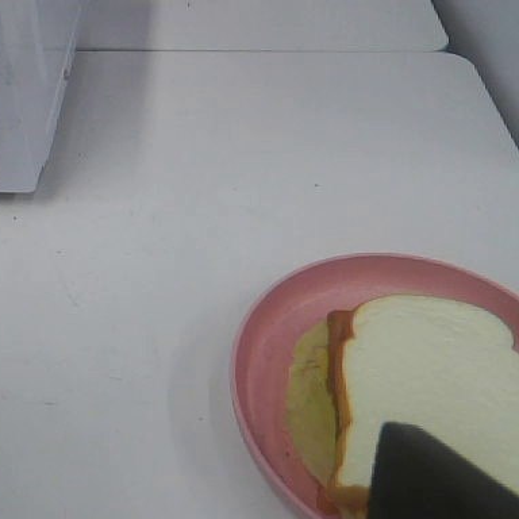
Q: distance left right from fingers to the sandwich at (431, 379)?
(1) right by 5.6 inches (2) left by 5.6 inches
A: 1
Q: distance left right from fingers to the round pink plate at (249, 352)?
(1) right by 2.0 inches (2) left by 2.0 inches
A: 1
